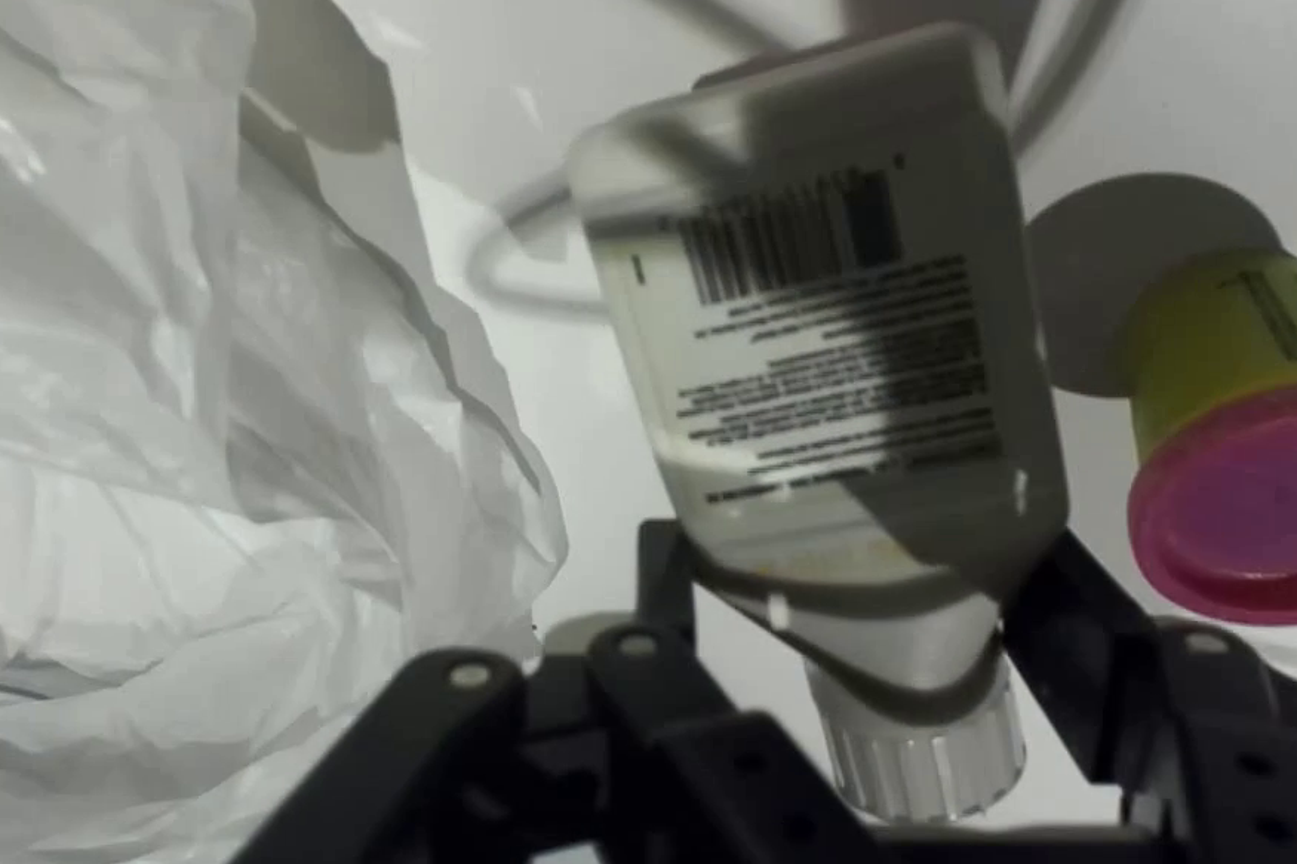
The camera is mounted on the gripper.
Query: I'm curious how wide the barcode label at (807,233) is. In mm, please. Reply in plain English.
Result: About 13 millimetres.
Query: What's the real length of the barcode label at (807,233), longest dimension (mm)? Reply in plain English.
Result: Around 28 millimetres, longest side.
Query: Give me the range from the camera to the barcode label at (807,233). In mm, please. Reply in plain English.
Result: I'd say 145 millimetres.
